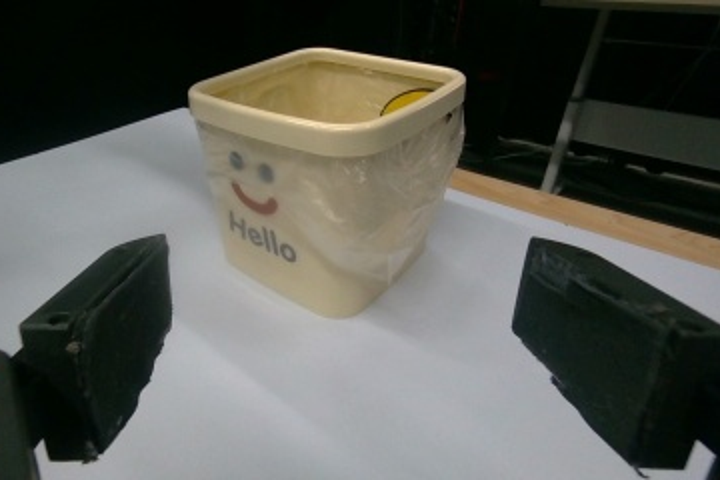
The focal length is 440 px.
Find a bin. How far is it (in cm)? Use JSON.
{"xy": [331, 129], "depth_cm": 23.6}
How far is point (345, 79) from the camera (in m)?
0.39
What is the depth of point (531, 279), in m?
0.09
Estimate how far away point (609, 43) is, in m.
1.50
